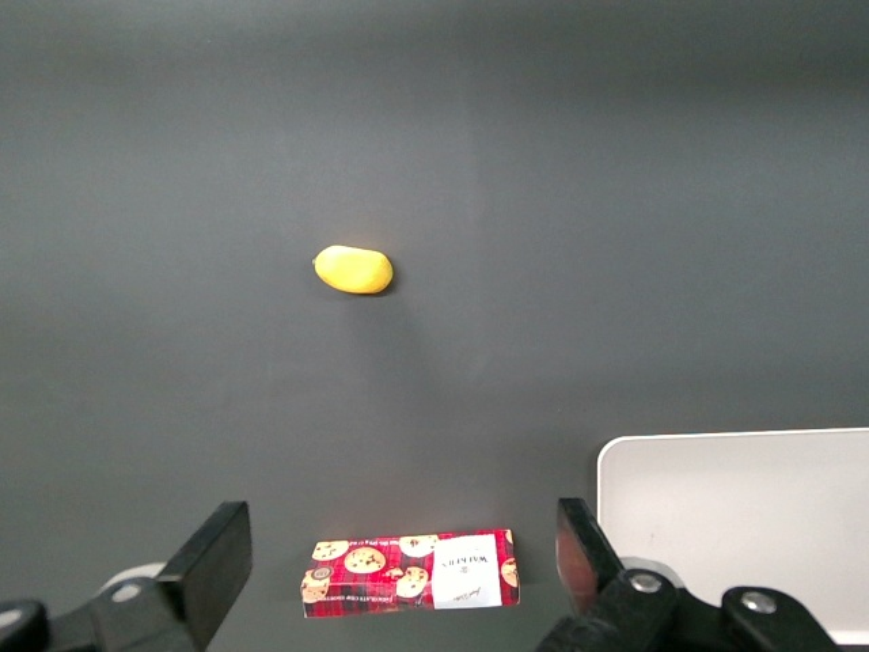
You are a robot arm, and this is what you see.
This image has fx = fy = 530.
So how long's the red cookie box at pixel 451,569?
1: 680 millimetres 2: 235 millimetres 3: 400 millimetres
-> 2: 235 millimetres
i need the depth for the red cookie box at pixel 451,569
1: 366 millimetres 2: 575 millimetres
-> 2: 575 millimetres
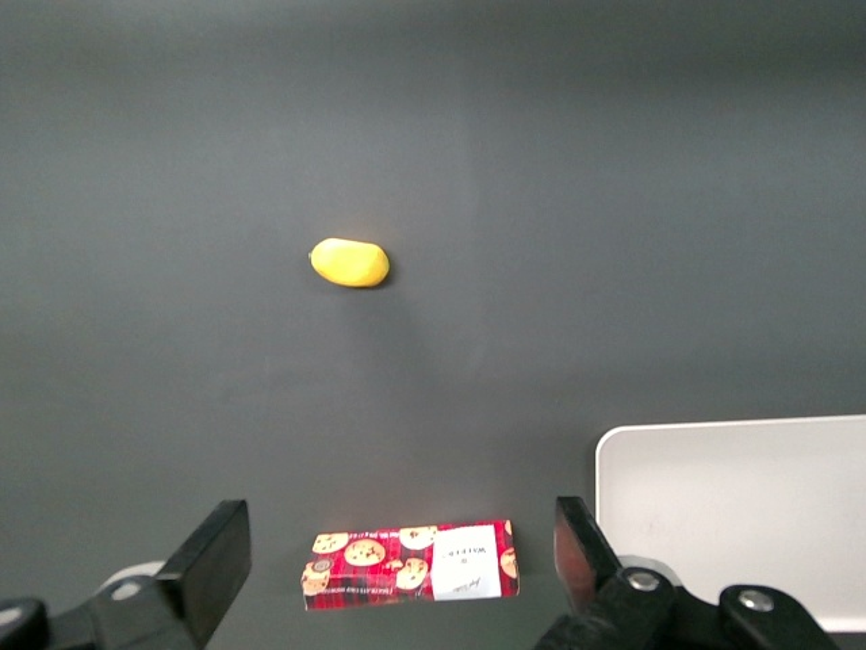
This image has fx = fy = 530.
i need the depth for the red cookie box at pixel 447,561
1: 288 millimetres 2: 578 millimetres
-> 2: 578 millimetres
